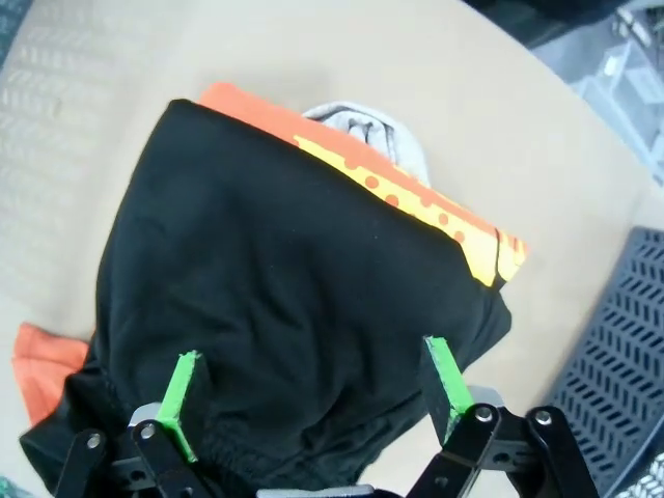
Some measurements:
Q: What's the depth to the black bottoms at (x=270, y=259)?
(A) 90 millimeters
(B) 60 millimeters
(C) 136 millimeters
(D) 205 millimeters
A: (C) 136 millimeters
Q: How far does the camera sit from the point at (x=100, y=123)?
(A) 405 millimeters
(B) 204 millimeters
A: (B) 204 millimeters
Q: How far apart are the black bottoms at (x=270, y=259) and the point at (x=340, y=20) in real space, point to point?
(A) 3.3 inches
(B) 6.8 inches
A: (B) 6.8 inches
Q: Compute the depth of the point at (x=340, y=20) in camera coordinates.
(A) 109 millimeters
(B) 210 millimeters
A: (B) 210 millimeters
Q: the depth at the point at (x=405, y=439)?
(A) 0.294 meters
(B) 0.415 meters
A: (A) 0.294 meters
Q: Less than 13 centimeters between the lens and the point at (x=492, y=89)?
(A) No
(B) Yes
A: (A) No
